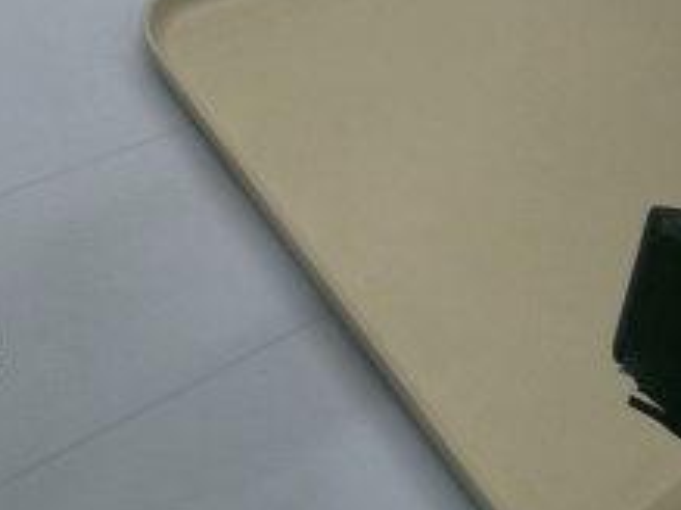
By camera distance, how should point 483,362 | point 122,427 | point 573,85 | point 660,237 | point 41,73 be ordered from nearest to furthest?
point 660,237, point 122,427, point 483,362, point 41,73, point 573,85

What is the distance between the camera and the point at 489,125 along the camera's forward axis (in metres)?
0.280

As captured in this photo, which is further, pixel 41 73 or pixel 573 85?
pixel 573 85

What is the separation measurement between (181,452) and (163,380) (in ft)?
0.074

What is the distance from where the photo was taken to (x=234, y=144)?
0.248m

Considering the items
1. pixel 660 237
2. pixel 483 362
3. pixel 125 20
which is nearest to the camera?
pixel 660 237

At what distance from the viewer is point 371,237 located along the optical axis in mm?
239

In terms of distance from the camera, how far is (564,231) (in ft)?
0.848

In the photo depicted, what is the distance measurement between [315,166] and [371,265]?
0.045m

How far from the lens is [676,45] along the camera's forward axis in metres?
0.331

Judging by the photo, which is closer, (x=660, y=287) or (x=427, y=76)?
(x=660, y=287)

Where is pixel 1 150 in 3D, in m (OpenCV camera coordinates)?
(-0.119, -0.037, 0.225)

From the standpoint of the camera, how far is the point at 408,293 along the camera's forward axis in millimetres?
230

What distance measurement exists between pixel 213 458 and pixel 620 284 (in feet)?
0.511

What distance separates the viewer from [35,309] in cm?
19.8

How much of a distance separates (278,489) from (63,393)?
0.223 feet

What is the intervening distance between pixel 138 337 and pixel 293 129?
10.2 cm

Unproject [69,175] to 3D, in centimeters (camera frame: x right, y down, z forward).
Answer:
(-9.4, -2.8, 22.6)

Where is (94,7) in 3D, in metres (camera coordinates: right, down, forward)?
(-0.101, -0.101, 0.272)

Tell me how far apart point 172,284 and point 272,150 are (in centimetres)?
6.7

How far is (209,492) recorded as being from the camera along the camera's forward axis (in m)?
0.182

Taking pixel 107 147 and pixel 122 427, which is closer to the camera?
pixel 122 427

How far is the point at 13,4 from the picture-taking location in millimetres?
263
